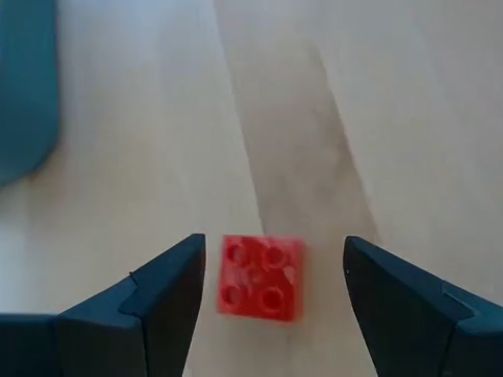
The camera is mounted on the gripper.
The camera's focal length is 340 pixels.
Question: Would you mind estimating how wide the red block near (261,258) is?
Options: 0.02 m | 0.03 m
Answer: 0.03 m

